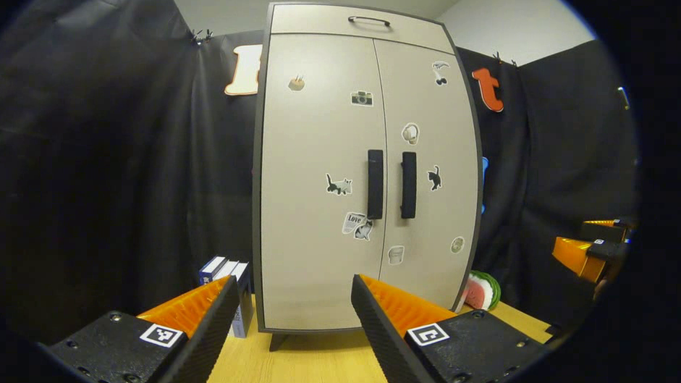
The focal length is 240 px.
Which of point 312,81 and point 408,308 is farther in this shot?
point 312,81

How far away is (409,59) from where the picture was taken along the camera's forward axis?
45.8cm

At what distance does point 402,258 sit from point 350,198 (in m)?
0.192

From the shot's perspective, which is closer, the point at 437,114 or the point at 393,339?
the point at 393,339

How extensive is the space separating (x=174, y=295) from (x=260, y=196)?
667mm

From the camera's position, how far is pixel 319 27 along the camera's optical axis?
1.378ft

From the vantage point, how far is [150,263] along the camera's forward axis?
531mm

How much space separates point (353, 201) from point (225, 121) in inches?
27.16

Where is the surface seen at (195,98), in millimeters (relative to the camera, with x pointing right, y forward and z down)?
(-606, 770, -452)

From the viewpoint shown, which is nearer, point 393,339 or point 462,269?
point 393,339

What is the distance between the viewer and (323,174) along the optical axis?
0.438m

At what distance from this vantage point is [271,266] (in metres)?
0.434

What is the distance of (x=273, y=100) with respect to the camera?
1.350 ft

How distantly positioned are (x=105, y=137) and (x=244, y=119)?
563mm

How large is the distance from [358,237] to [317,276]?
12.6cm

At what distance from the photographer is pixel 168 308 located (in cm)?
7.9

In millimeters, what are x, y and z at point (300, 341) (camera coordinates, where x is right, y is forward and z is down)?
(-88, 546, 507)

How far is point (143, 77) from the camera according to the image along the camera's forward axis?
1.347 ft

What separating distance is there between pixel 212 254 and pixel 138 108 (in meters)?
0.705

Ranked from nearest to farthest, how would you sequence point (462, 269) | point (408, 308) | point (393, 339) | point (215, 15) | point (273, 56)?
1. point (393, 339)
2. point (408, 308)
3. point (273, 56)
4. point (462, 269)
5. point (215, 15)

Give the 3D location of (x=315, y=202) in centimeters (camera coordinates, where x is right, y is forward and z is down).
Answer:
(-4.8, 44.0, 2.4)

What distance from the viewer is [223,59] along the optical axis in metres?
0.784

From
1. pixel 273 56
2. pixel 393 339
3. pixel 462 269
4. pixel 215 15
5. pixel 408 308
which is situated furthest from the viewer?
pixel 215 15
